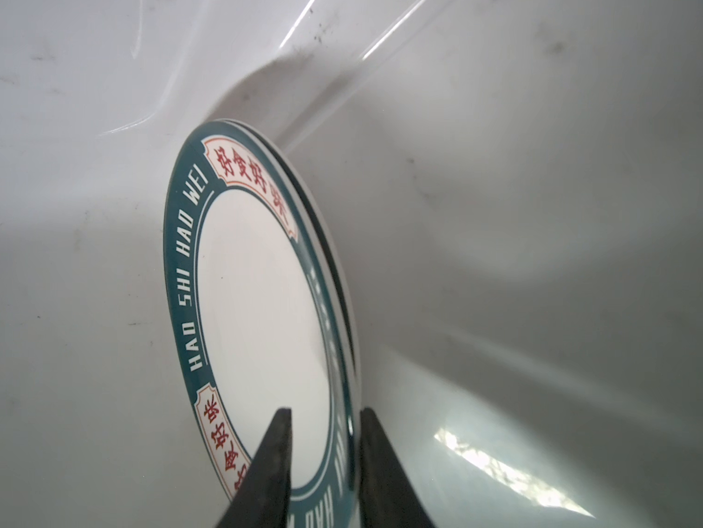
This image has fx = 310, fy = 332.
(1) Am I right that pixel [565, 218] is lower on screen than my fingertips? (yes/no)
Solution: No.
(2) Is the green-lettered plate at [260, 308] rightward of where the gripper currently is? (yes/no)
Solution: no
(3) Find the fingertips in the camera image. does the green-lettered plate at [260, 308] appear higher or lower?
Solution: In the camera image, the green-lettered plate at [260, 308] appears higher than the fingertips.
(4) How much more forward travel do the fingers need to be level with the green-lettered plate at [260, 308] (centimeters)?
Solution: Along where the gripper points, the separation between its tips and the green-lettered plate at [260, 308] is 5.9 cm.
